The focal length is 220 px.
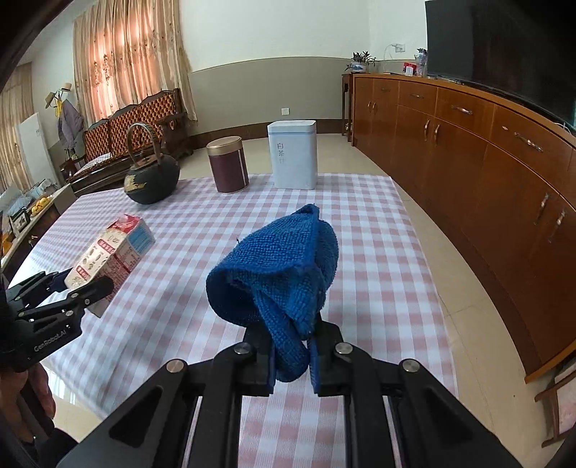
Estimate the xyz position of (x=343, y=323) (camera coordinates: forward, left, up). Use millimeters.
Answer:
(202, -51, -73)

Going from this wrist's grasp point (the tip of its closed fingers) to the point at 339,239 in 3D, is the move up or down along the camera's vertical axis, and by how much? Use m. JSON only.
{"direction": "up", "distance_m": 0.047}

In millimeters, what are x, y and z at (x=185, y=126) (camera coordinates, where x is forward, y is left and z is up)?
(2056, 1207, 1399)

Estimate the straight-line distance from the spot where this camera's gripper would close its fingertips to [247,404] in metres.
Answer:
0.103

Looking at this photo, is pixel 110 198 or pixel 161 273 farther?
pixel 110 198

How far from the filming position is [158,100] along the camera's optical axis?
1.692 metres

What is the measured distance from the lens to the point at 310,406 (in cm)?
14.5

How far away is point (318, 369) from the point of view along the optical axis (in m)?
0.067

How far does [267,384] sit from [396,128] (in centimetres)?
157.2

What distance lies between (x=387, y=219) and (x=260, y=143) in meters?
2.250

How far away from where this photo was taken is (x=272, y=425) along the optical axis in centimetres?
13.4

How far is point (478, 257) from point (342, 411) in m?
0.974

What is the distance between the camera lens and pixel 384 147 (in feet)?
4.621

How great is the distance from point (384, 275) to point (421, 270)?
2.07 inches

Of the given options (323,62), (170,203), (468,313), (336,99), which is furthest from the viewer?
(336,99)

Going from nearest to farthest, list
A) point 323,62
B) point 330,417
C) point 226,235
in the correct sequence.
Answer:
point 330,417, point 226,235, point 323,62

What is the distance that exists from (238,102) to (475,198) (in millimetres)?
2378

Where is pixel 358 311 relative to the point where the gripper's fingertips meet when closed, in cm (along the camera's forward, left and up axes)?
(8.1, -6.8, -2.7)

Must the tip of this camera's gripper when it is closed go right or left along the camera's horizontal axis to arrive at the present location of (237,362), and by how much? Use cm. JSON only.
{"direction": "left", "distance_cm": 1.9}

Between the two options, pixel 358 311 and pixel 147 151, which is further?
pixel 147 151

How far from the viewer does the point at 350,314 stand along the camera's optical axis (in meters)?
0.209

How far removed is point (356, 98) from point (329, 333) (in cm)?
216.0

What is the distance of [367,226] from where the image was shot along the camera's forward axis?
30.9cm

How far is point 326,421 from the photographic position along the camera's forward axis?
0.134 meters

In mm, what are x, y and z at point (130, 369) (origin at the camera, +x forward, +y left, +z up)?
(163, 172, -130)

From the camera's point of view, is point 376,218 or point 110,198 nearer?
point 376,218

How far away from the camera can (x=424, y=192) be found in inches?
42.11
